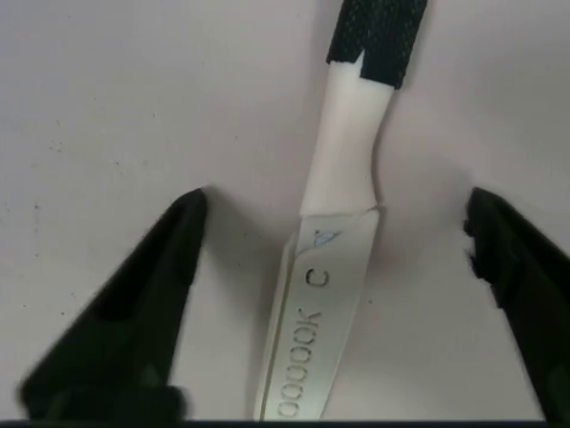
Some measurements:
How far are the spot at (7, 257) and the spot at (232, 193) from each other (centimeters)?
The segment joining the spot at (7, 257) and the spot at (232, 193) has a length of 8.1 cm.
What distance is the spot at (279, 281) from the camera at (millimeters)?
From the viewpoint of this photo, the spot at (279, 281) is 127 mm away.
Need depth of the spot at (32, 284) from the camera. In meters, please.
The camera sees the spot at (32, 284) at a depth of 0.139 m.
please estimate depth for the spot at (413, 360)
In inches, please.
The spot at (413, 360) lies at roughly 5.3 in from the camera.
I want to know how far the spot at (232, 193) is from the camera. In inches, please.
The z-distance from the camera to the spot at (232, 193) is 4.8 in.
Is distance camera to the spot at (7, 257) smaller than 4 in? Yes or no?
No
